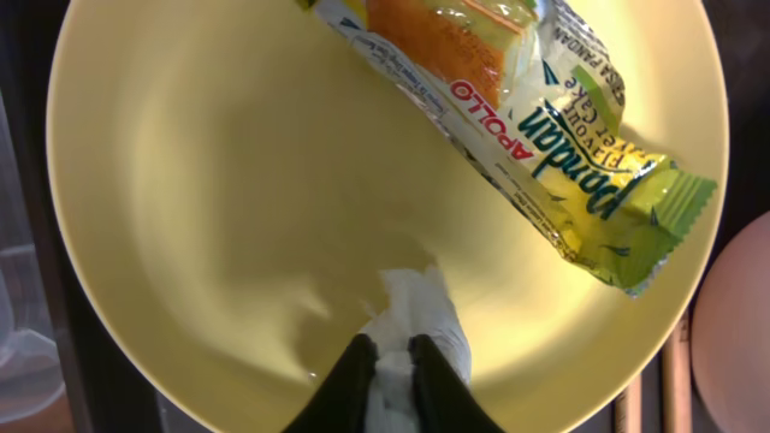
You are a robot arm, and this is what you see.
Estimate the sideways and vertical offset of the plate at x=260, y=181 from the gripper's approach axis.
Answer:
0.039m to the left, then 0.029m up
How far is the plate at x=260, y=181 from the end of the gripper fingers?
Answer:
0.065m
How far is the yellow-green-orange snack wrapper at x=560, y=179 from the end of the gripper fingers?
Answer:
0.072m
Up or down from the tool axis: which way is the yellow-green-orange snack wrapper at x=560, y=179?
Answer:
up
